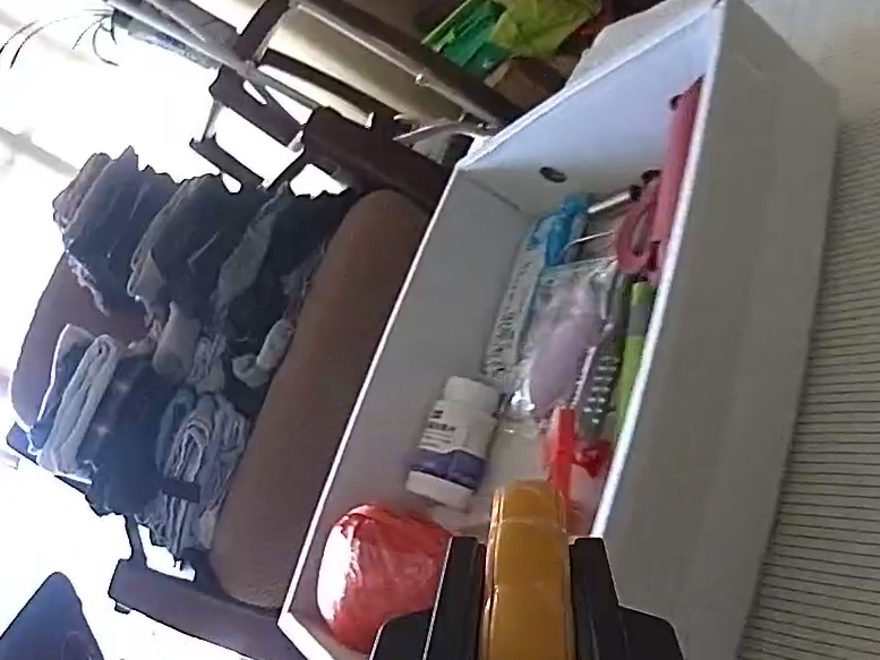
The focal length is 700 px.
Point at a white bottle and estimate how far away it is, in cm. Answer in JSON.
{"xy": [446, 465], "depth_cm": 49.7}
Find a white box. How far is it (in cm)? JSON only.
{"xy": [705, 435], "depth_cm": 27.0}
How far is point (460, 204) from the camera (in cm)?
56.4
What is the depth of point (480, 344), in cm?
56.3
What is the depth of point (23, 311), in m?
1.46
